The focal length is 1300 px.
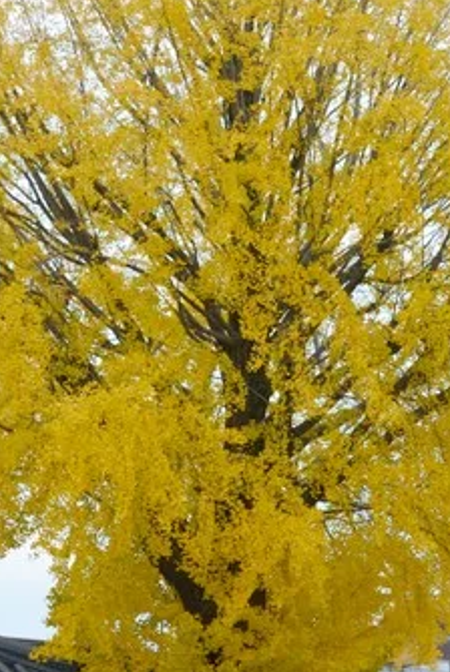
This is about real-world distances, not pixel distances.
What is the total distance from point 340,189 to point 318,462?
8.58 ft

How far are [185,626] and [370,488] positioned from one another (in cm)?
225

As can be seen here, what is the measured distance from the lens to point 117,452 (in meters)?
10.4

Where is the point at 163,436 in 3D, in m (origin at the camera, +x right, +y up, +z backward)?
(-0.51, -0.83, -10.87)

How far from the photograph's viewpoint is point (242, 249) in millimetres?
12064

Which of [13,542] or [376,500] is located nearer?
[376,500]

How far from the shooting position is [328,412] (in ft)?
42.2

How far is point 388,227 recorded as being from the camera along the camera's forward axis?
12479 millimetres

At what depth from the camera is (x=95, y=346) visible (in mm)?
12720

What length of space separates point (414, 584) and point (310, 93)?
4.91 meters

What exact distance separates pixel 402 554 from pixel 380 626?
0.87 meters

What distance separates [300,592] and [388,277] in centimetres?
309

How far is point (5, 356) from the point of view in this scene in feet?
36.6

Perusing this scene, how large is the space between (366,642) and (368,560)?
0.76 m

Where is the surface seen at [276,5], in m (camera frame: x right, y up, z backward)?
(0.52, 3.38, -13.09)

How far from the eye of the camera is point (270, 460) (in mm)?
12176

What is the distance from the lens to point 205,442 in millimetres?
11544

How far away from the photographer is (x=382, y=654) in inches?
507

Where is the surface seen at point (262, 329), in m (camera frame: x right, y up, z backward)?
(0.35, 0.06, -12.06)
